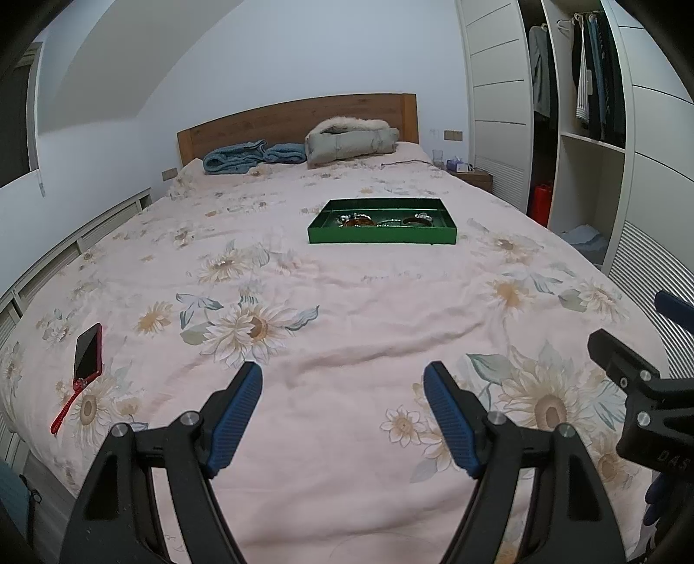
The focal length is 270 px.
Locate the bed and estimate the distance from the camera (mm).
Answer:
[347, 304], 362 mm

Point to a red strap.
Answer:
(64, 410)

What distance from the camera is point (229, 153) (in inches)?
57.00

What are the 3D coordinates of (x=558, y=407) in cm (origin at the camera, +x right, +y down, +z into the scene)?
(22.4, 12.0, 19.0)

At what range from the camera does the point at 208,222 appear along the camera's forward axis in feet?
2.550

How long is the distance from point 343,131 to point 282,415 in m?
1.606

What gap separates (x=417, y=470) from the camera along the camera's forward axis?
177mm

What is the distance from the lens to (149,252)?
0.636m

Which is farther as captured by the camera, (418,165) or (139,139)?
(139,139)

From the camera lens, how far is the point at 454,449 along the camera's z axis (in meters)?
0.073

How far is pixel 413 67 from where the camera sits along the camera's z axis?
143.2 cm

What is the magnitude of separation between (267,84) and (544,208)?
2079 millimetres

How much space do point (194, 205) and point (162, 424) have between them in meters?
1.156

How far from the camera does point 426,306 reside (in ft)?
1.124

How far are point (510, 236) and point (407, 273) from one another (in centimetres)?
29.1

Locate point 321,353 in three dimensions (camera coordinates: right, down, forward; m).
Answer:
(-0.025, 0.068, 0.290)

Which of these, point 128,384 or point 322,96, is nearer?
point 128,384

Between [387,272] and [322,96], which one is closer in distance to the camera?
[387,272]

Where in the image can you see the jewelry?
[381, 220]

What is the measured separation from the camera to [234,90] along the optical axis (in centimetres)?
146.0
